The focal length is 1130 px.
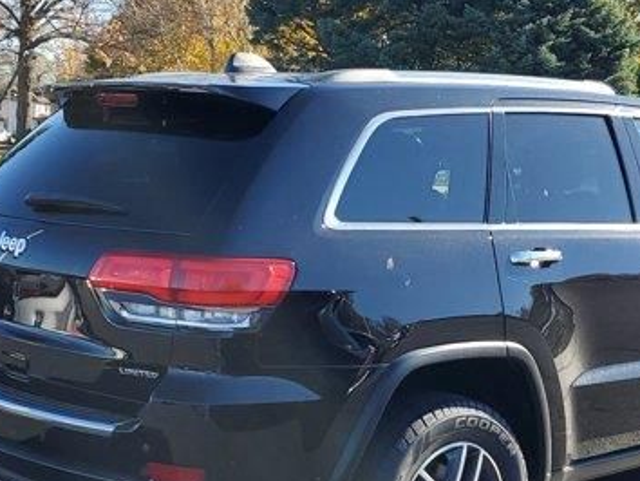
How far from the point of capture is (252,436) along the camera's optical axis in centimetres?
326

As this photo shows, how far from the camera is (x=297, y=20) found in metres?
32.6

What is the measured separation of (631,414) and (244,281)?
1868mm

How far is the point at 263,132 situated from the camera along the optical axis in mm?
3532

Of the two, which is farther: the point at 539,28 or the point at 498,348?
the point at 539,28

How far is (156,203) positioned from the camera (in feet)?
11.5

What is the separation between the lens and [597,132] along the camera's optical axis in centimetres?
445

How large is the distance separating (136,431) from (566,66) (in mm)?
27018

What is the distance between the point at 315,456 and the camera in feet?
11.0

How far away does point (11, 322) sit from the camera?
371 cm

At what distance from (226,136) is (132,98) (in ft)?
1.47

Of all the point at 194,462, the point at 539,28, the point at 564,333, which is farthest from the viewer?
the point at 539,28

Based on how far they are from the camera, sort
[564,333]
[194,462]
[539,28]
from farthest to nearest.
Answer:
[539,28], [564,333], [194,462]

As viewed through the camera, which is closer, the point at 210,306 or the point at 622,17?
the point at 210,306

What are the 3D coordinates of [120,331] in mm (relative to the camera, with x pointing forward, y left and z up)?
(3328, 581, -267)

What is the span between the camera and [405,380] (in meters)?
3.66

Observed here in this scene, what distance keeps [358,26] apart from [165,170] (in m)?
27.1

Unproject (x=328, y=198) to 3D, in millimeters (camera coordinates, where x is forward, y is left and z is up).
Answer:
(3485, -26, 129)

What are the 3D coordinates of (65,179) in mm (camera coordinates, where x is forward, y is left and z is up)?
(3823, 839, 198)

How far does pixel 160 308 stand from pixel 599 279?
5.61 feet

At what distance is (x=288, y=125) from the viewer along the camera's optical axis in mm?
3537

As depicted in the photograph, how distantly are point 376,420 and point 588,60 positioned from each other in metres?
27.0

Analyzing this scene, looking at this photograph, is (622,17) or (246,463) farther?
(622,17)
